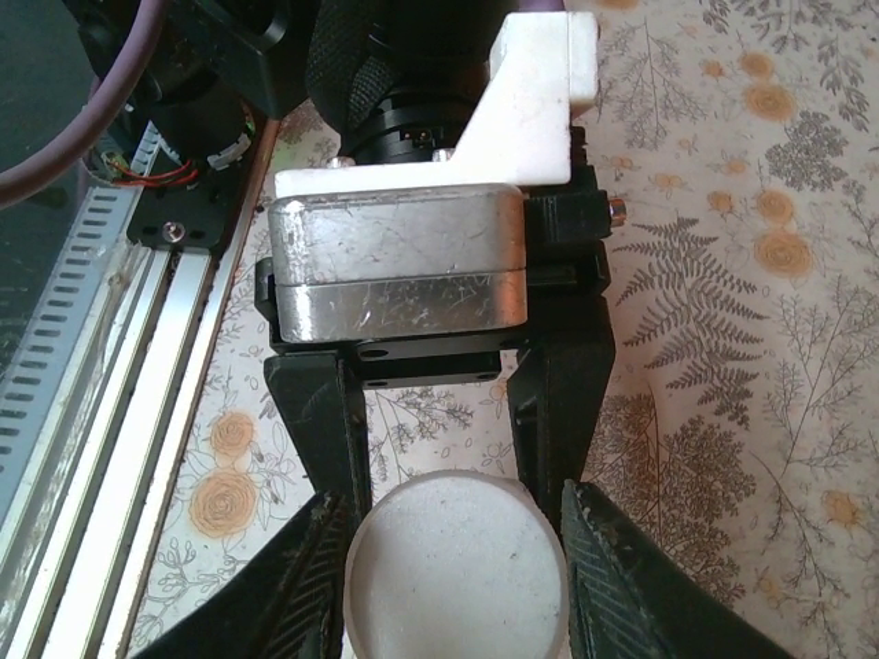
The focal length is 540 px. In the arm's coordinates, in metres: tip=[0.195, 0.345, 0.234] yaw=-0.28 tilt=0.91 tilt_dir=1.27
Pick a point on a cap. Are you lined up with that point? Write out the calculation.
Cap: at (456, 563)
Spot straight below the gripper: (452, 513)
Error right in the picture ≈ -0.001 m
Error up in the picture ≈ -0.009 m
Picture right, in the arm's axes = (cos(yaw), sin(yaw)) = (cos(-0.28), sin(-0.28)) = (0.961, -0.276)
Picture up, in the arm's axes = (-sin(yaw), cos(yaw)) = (0.276, 0.961)
Move = error right · picture right + error up · picture up = -0.001 · (0.961, -0.276) + (-0.009) · (0.276, 0.961) = (-0.003, -0.008) m
Target = tip + move = (0.195, 0.345) + (-0.003, -0.008) = (0.192, 0.337) m
Distance to move = √((-0.003)² + (-0.008)²) = 0.009 m
Lined up (within 0.02 m)? 0.009 < 0.02, so yes
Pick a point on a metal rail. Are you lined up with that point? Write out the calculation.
Metal rail: at (125, 413)
Spot straight below the gripper: (452, 513)
Error right in the picture ≈ -0.201 m
Error up in the picture ≈ 0.088 m
Picture right, in the arm's axes = (cos(yaw), sin(yaw)) = (cos(-0.28), sin(-0.28)) = (0.961, -0.276)
Picture up, in the arm's axes = (-sin(yaw), cos(yaw)) = (0.276, 0.961)
Move = error right · picture right + error up · picture up = -0.201 · (0.961, -0.276) + 0.088 · (0.276, 0.961) = (-0.169, 0.140) m
Target = tip + move = (0.195, 0.345) + (-0.169, 0.140) = (0.026, 0.485) m
Distance to move = √((-0.169)² + 0.140²) = 0.219 m
Lined up (within 0.02 m)? 0.219 ≥ 0.02, so no
